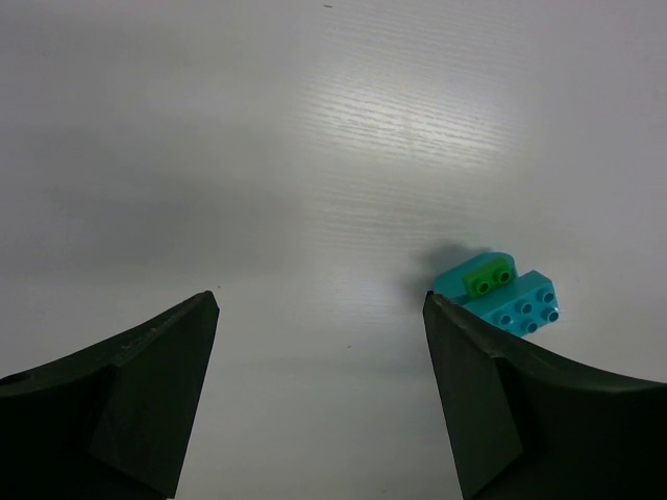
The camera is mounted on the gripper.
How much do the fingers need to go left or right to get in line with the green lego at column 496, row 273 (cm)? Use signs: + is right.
11.4
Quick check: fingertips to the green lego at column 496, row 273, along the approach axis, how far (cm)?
8.1
